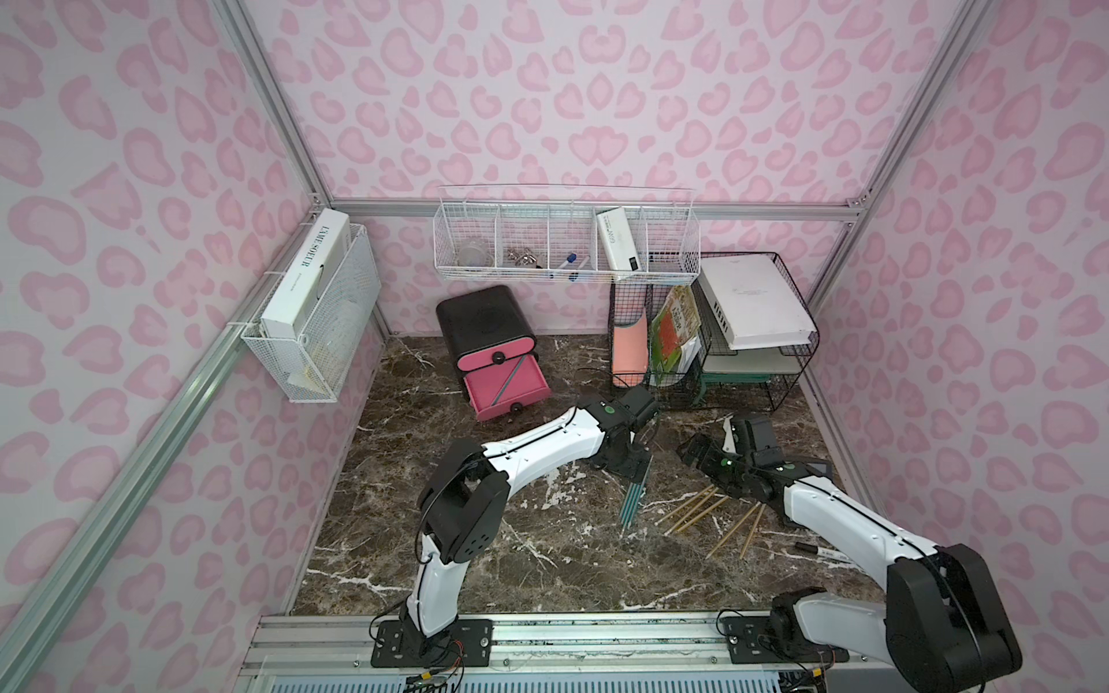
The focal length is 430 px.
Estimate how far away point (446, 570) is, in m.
0.542
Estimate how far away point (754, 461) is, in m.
0.689
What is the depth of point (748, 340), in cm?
89.3
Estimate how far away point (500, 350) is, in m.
0.975
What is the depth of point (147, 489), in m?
0.540
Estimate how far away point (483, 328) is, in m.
1.019
